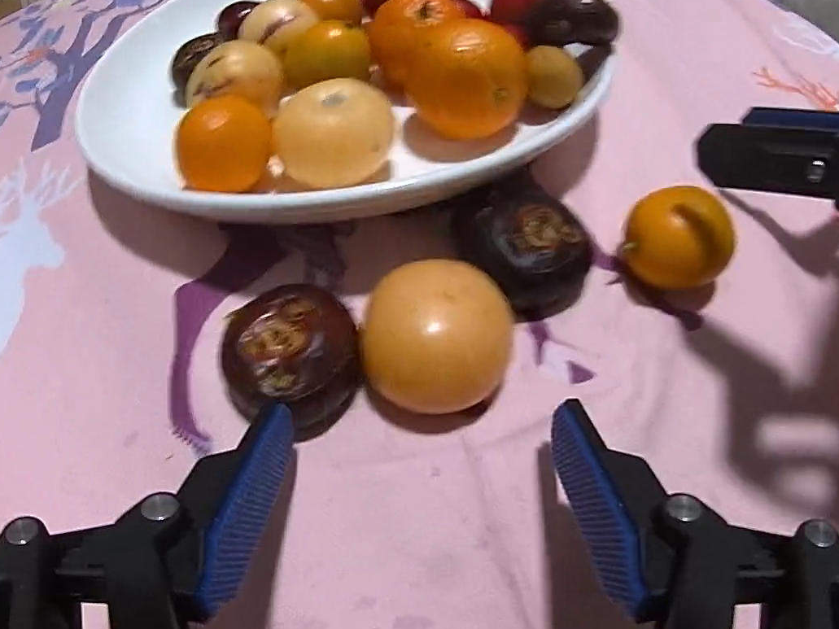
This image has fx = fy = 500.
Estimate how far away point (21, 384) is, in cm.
13.5
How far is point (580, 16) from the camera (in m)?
0.17
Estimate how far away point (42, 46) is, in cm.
30.6
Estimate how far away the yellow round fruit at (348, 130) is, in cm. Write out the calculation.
Actual span ≈ 4.2 cm
Edge pixels: (273, 142), (396, 124)
Apparent span = sqrt((396 - 273)^2 + (142 - 124)^2) = 124 px
Distance from the camera = focal length * actual span / apparent span = 500 * 4.2 / 124 = 16.9 cm
